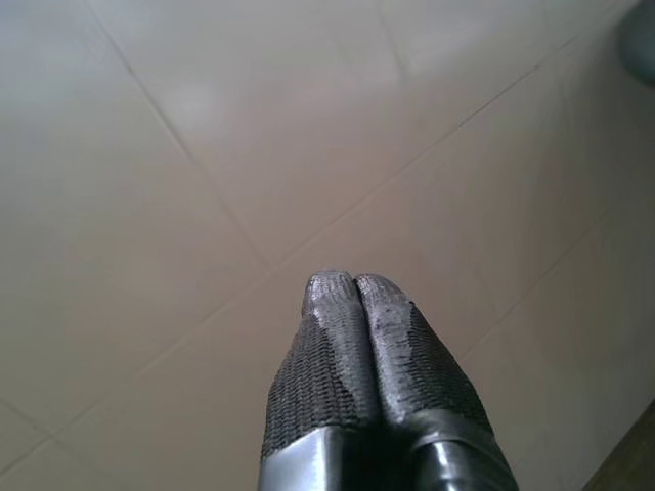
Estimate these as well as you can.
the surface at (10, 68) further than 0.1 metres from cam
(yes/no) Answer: Yes.
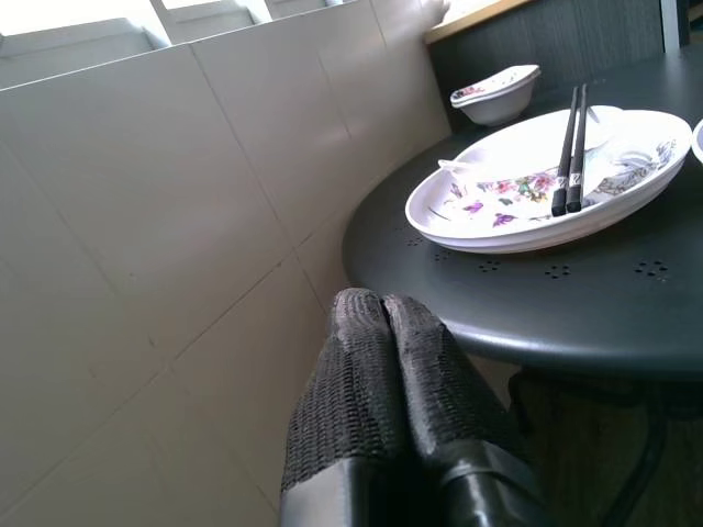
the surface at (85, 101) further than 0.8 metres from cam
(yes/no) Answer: No.
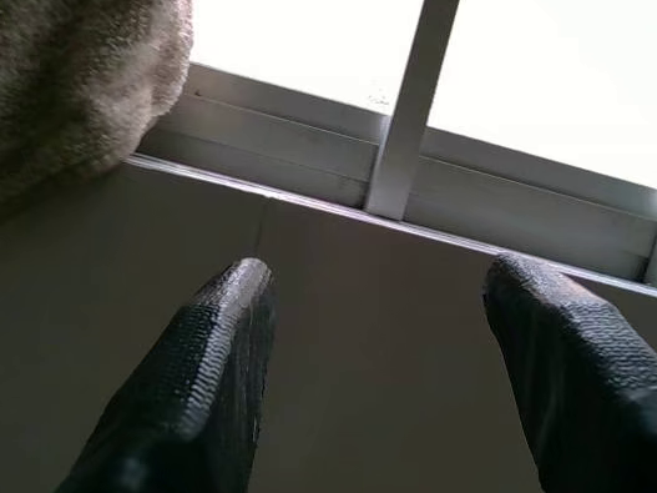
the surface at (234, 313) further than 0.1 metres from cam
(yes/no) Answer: No.
